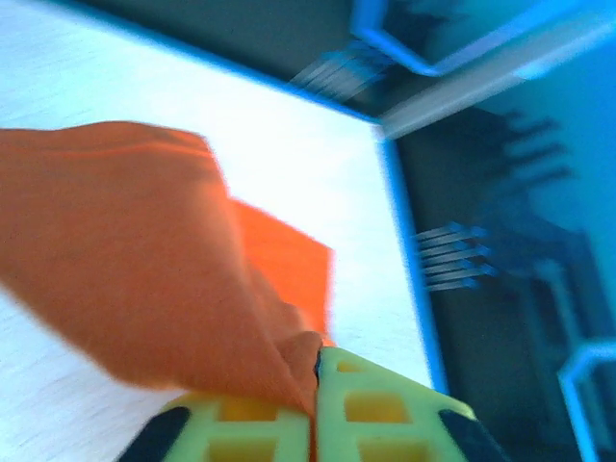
Guess how far the spot at pixel <526, 152> is from the lens. Use mm. Just the number.
Answer:
662
What's the distance to the spot at pixel <166, 113> from the camera position, in mm? Just the number.
Answer:
436
How far back from the lens is the spot at pixel <448, 331>, in mm? Just the number.
Answer:
758
Hey, which is nearer the camera, the spot at pixel <593, 313> or the spot at pixel <489, 205>?
Answer:
spot at pixel <593, 313>
